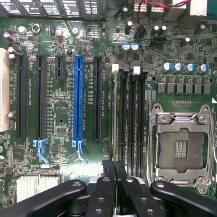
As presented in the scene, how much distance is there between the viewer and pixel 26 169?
197mm

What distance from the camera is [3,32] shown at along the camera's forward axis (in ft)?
0.636

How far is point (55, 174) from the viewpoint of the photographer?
0.648ft

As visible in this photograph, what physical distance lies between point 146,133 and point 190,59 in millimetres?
97

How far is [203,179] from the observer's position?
0.200 metres

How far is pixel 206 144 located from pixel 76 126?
14.9cm

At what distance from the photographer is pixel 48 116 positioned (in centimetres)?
19.7

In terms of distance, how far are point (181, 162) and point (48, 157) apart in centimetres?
14.9

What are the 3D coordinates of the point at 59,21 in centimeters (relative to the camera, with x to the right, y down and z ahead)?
(-5.4, -9.7, 19.6)

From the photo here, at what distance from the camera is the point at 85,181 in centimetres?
19.9

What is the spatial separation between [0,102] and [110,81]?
118mm

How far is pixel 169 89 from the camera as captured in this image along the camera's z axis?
198 mm

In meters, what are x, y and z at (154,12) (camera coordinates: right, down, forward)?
(0.048, -0.101, 0.186)

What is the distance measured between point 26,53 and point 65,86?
56 millimetres

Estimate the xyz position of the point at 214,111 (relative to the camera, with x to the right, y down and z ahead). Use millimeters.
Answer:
(122, 4, 204)

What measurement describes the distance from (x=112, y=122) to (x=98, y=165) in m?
0.051

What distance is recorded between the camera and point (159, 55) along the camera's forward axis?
201mm

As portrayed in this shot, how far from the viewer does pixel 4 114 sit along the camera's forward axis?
18.5cm
